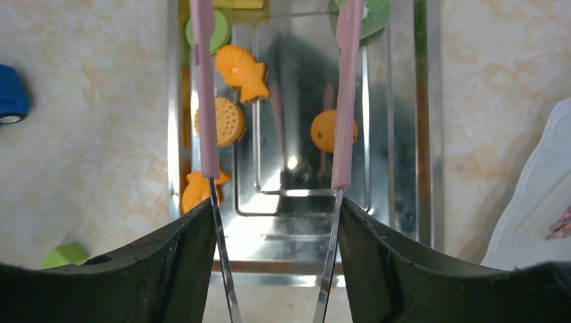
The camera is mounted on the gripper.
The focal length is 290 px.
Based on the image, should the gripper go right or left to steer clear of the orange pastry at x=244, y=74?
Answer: right
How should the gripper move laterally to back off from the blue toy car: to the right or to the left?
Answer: right
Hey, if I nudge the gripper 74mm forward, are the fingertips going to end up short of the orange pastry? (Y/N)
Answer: Y
